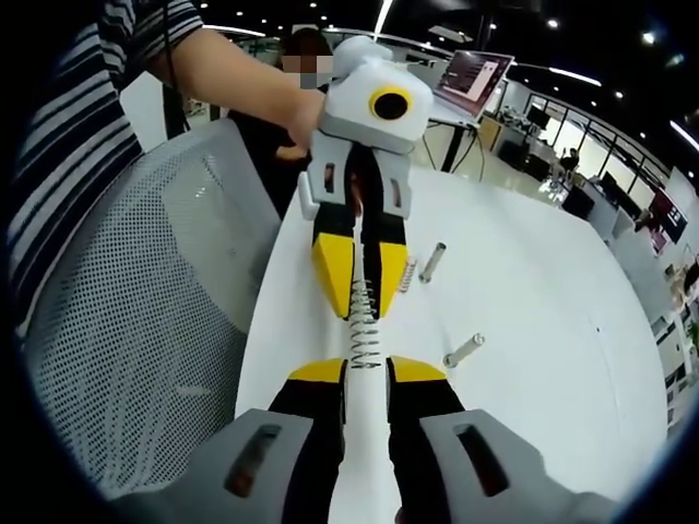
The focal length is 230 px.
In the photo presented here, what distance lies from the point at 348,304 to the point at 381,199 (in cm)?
7.7

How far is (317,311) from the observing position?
236 millimetres

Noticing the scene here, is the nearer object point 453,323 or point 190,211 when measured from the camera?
point 190,211

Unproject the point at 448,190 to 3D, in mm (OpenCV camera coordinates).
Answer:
(207, -160, 492)

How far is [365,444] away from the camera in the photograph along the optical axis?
0.147 m

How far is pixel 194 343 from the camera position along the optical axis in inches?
6.45

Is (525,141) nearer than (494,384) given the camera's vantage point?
No

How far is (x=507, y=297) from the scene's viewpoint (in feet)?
0.940

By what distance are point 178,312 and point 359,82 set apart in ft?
0.750

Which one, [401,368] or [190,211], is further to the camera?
[190,211]

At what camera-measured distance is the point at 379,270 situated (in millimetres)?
142

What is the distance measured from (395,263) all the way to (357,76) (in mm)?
125

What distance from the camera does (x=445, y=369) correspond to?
0.674ft

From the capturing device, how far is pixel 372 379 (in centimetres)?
19.2

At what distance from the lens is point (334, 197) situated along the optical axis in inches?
5.58

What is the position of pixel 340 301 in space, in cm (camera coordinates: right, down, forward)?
(-1.0, 2.3, 12.6)

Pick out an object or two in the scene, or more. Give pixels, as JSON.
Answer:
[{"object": "spring", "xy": [363, 329]}]

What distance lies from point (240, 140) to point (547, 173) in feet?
18.319
